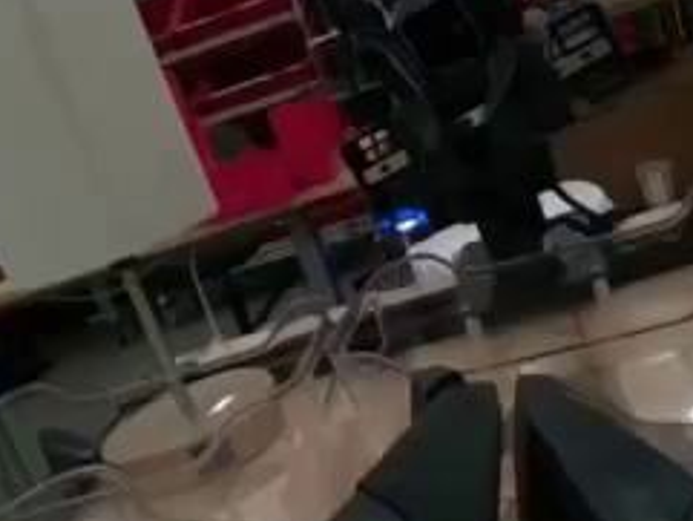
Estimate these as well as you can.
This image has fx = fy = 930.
Checking the spot at pixel [648, 318] against the spot at pixel [358, 361], the farther from the camera turns out to be the spot at pixel [358, 361].
Checking the spot at pixel [536, 502] against the spot at pixel [260, 369], the farther from the camera turns out to be the spot at pixel [260, 369].
Checking the spot at pixel [38, 93] against the spot at pixel [590, 424], the farther from the camera turns out to be the spot at pixel [38, 93].
The spot at pixel [260, 369] and the spot at pixel [547, 352] sit about 23.5 centimeters from each other.
In this image, the depth of the spot at pixel [547, 352] is roughly 67.6 centimeters.
The segment joining the spot at pixel [38, 93] and the spot at pixel [358, 361] has a length of 32.9 centimeters.
